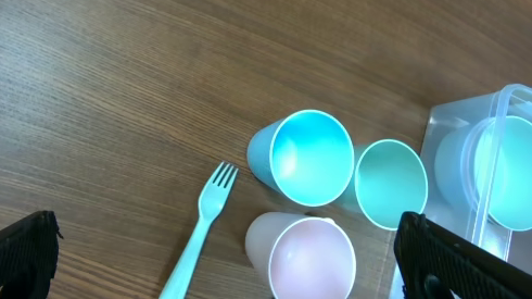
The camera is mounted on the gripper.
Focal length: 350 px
- If a push sent the pink cup @ (301, 256) sliding away from the green cup @ (388, 191), which direction would it head from the camera's viewpoint, left or right? Return JSON.
- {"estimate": "left"}
- If the frame were rotated by two half-turns, where would the blue cup @ (301, 148) sit relative to the green cup @ (388, 191), right or left? Return JSON.
- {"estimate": "left"}
